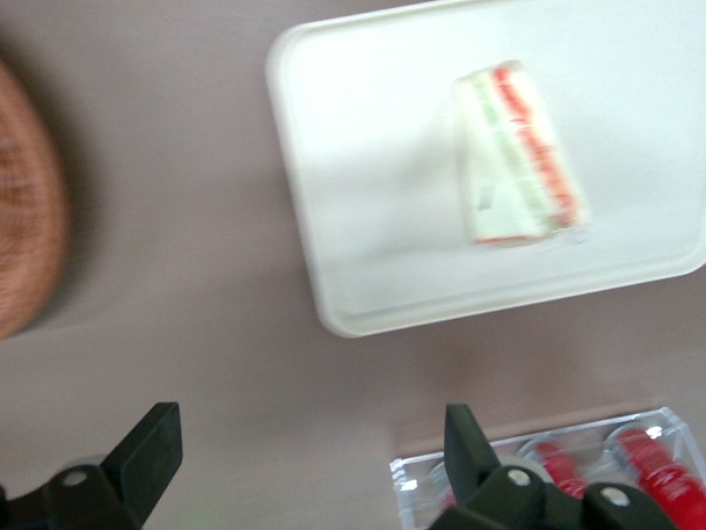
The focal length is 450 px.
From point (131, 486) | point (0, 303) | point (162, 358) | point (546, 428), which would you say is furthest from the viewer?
point (546, 428)

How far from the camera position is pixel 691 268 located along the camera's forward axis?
437 mm

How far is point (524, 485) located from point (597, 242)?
37.7 centimetres

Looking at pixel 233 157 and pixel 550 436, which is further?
pixel 550 436

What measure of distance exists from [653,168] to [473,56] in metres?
0.194

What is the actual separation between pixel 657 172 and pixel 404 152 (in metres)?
0.229

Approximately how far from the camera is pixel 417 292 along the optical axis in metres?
0.424

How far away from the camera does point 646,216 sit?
412 mm

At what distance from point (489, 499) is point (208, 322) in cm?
36.2

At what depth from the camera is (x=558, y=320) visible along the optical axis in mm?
450

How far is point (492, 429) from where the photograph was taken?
1.626ft

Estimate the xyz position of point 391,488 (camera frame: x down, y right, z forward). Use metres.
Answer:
(0.258, 0.044, 0.517)

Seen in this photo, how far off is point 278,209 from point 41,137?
174 mm

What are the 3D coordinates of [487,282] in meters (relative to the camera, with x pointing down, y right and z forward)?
(0.016, 0.127, 0.426)

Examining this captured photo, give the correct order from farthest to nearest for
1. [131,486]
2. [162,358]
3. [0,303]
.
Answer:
[162,358] > [0,303] > [131,486]

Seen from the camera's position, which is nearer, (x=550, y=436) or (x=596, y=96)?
(x=596, y=96)

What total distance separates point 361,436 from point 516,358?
18.4cm

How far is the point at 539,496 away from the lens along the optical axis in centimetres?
9.8

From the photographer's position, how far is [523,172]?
0.305 meters

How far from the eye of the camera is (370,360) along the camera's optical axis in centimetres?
45.0

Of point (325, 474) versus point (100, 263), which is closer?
point (100, 263)

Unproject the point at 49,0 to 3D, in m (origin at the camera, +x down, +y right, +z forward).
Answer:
(-0.186, -0.213, 0.314)

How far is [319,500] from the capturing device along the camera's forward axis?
51.5cm
